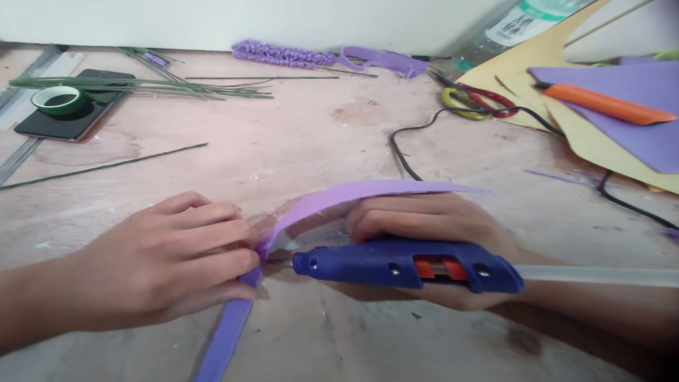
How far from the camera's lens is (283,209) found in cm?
17.9

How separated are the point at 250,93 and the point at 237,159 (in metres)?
0.149

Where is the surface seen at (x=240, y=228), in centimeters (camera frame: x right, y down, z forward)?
(-5.5, 3.1, 10.0)

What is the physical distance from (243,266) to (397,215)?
0.106 meters

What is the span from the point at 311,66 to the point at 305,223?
346 millimetres

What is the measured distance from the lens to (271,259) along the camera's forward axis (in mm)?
152

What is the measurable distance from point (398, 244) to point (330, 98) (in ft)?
0.918

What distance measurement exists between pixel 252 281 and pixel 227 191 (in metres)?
0.105

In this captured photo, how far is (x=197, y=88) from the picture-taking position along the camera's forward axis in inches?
7.63

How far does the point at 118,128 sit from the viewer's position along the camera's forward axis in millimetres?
129

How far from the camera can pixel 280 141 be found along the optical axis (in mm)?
221

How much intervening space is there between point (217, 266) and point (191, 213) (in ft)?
0.146

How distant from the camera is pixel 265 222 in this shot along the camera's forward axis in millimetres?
165

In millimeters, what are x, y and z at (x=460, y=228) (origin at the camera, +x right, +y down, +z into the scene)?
(60, 27, 145)

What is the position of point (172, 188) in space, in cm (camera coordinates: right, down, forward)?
(-15.4, -0.2, 13.5)

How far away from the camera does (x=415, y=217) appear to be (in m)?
0.149

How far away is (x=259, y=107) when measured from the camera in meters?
0.235

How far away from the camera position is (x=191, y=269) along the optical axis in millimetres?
71
